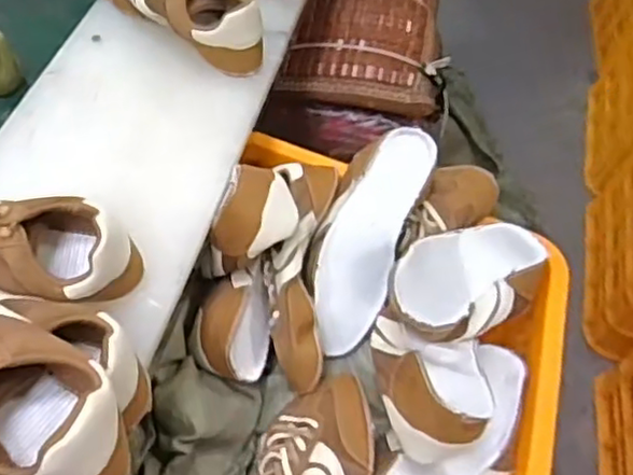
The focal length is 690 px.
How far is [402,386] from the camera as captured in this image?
0.653 metres

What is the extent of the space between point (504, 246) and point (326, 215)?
0.624 feet

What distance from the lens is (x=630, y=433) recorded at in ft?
4.601

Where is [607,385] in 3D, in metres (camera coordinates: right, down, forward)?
(0.536, 0.268, 1.512)

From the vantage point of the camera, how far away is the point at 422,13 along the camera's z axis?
3.625 ft

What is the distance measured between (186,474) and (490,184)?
437mm

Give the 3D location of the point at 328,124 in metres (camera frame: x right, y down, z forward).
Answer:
(0.016, -0.168, 1.032)

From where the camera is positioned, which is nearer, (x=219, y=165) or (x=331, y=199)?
(x=219, y=165)

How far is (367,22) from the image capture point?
1074mm

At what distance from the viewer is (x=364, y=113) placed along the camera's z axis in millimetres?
1036

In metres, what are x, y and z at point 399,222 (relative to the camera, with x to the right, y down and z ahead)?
(0.082, -0.019, 0.751)

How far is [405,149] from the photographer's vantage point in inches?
29.55

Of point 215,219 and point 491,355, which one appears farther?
point 491,355

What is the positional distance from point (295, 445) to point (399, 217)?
0.250 m

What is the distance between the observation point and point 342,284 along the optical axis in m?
0.749

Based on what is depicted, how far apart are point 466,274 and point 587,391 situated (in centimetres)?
92.5

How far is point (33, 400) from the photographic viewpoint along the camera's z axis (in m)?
0.464

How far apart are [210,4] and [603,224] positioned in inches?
45.36

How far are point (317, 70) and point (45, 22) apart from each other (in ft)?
1.296

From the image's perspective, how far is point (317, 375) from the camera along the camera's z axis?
70.2cm
